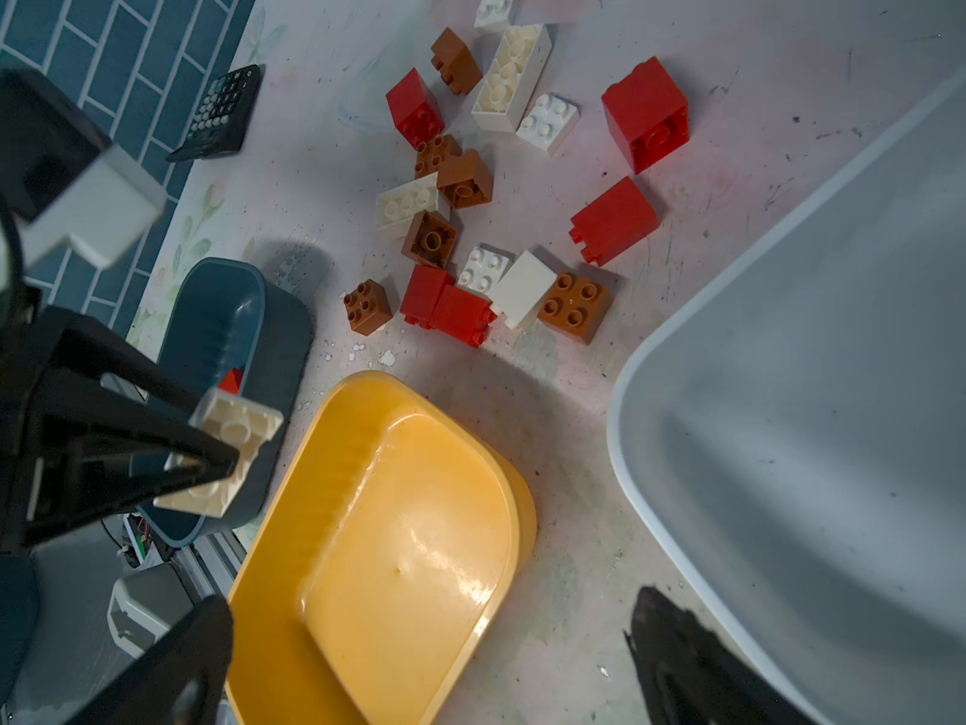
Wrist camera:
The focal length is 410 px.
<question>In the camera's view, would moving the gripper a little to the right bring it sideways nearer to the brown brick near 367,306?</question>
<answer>no</answer>
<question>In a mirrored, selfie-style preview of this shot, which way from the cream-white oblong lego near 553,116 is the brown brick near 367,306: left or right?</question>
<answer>right</answer>
